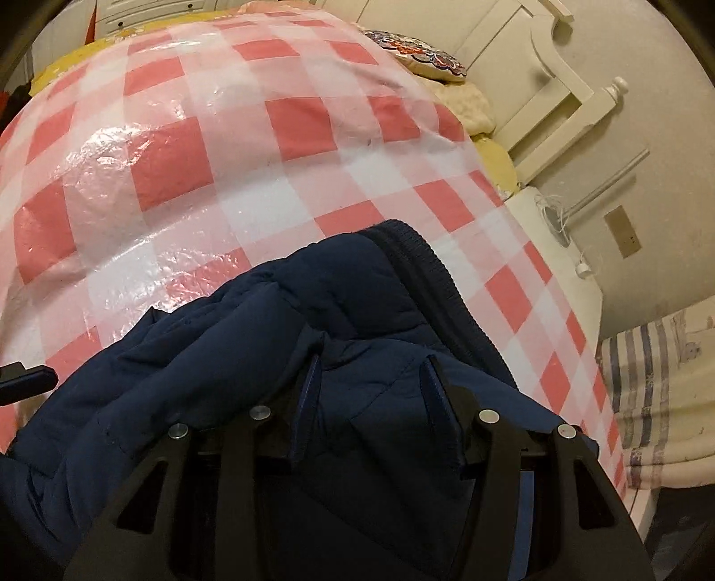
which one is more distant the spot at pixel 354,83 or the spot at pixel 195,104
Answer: The spot at pixel 354,83
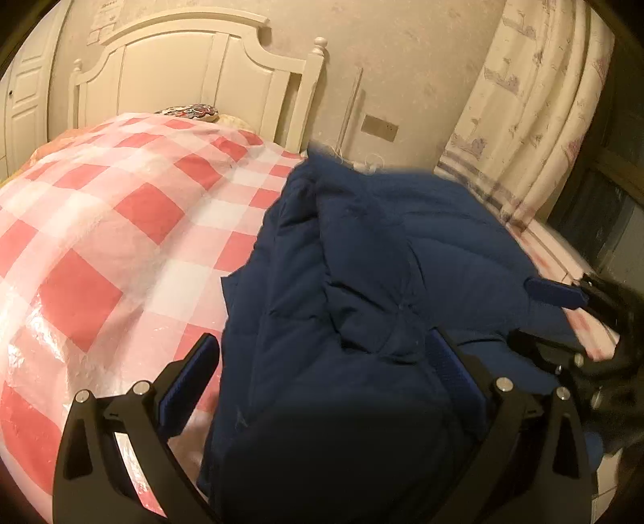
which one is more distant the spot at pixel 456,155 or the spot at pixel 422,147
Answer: The spot at pixel 422,147
